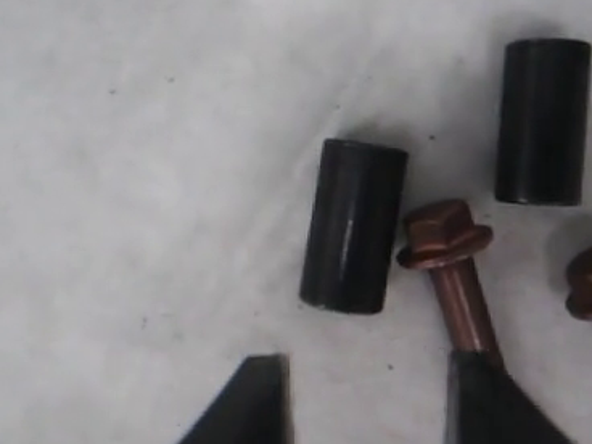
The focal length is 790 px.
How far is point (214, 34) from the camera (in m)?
0.173
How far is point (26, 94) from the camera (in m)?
0.169
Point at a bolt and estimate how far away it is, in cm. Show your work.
Location: (444, 237)
Edges: (441, 202), (453, 343)
Span in the image = √((453 − 441)² + (343 − 202)²) = 142 px
True span ≈ 3.1 cm
Depth = focal length × true span / span in the image = 790 × 3.1 / 142 = 17.2 cm
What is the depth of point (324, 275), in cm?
16.2
